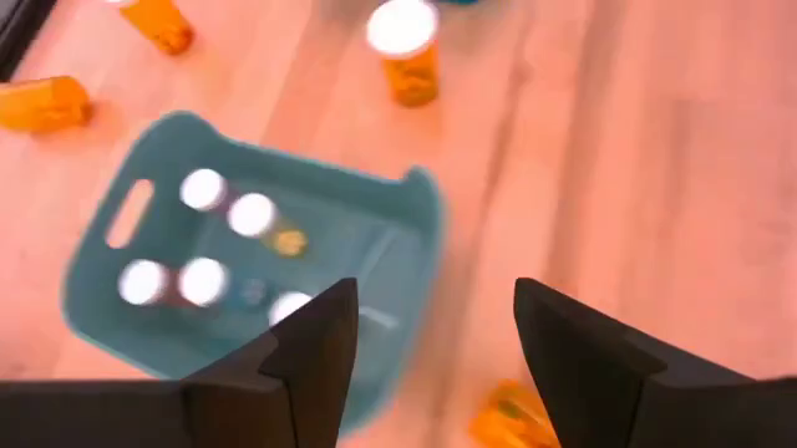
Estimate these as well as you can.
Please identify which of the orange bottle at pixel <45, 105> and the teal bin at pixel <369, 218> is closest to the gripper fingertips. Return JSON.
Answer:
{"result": "teal bin"}
